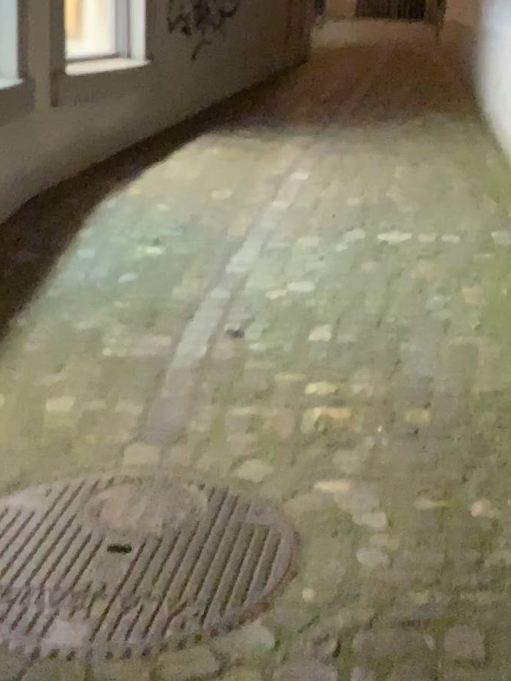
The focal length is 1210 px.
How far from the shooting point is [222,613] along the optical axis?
88.3 inches

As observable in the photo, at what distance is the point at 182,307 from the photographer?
3814 millimetres

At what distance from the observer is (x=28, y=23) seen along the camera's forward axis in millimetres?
4811

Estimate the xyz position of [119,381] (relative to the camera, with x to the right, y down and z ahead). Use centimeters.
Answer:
(-36, 11, 329)

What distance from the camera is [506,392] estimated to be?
3.19 metres

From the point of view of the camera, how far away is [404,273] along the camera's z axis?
161 inches

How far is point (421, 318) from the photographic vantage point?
3698 mm

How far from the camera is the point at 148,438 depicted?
297cm

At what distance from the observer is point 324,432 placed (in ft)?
9.81

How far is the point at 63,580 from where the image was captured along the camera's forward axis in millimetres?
2362
